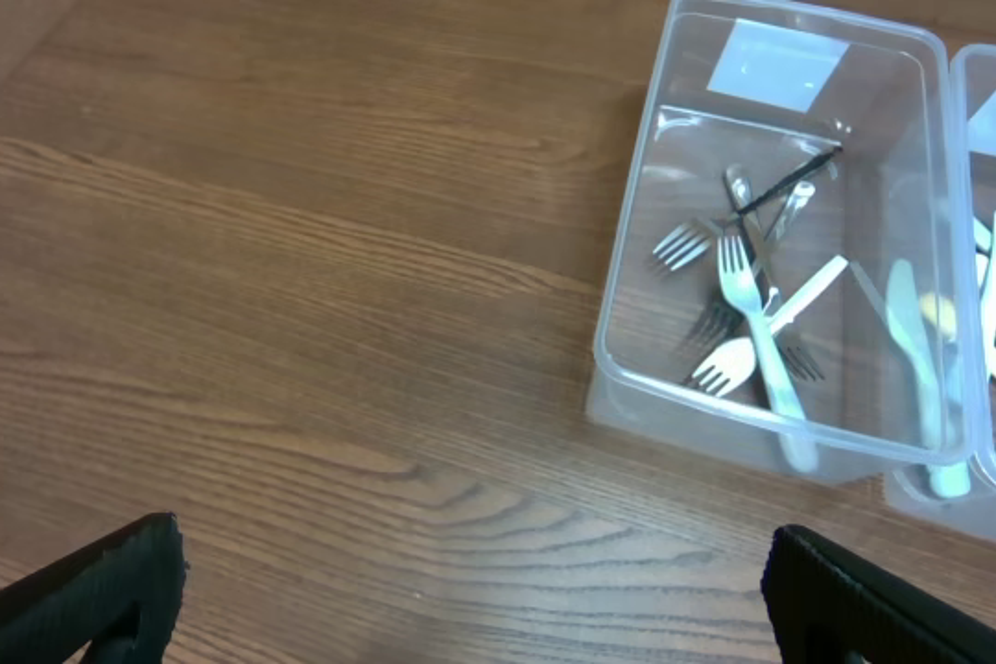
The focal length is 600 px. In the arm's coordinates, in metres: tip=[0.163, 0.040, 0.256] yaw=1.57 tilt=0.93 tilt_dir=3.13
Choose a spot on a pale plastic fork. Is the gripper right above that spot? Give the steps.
Pale plastic fork: at (736, 277)
Where the gripper would land: (463, 611)
Offset right in the picture ≈ 0.183 m
Offset up in the picture ≈ 0.209 m
Picture right, in the arm's axes = (cos(yaw), sin(yaw)) = (cos(1.57), sin(1.57)) = (0.001, 1.000)
Picture up, in the arm's axes = (-sin(yaw), cos(yaw)) = (-1.000, 0.001)
Move = offset right × picture right + offset up × picture up = 0.183 × (0.001, 1.000) + 0.209 × (-1.000, 0.001) = (-0.209, 0.183) m
Goal = tip + move = (0.163, 0.040) + (-0.209, 0.183) = (-0.046, 0.223) m
Length of the move = √((-0.209)² + 0.183²) = 0.278 m
Lined up (within 0.02 m)? 0.278 ≥ 0.02, so no
